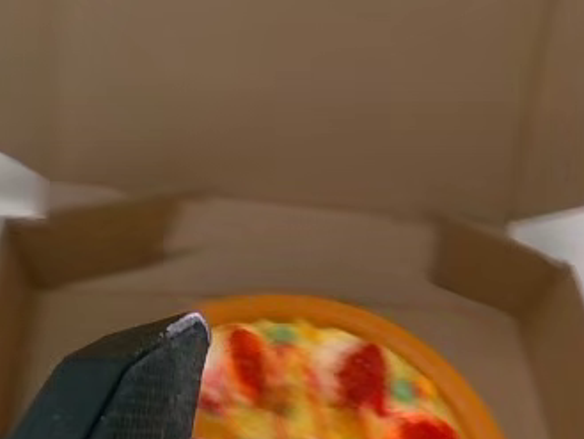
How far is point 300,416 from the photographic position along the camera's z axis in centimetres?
24.8

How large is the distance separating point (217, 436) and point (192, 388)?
15.2 centimetres

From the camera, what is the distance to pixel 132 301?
0.289 metres

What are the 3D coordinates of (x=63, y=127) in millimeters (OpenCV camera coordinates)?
(-93, -38, 307)

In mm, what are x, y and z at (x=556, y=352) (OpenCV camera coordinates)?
(112, 56, 281)

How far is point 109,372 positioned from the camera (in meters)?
0.076

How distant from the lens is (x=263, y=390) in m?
0.253

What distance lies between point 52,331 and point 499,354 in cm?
18.4

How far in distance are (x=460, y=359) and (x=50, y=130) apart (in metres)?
0.198

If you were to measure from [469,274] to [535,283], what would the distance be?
3.0 cm

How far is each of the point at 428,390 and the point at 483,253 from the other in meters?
0.071

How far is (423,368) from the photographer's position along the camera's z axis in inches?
10.53

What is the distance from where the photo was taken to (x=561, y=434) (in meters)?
0.269

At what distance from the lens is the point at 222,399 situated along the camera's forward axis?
24.8 cm

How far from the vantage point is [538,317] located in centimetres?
29.4

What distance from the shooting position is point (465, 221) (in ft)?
0.979

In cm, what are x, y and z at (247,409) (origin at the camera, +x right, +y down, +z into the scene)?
(-1.5, 6.7, 24.7)

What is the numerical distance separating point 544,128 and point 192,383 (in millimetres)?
246
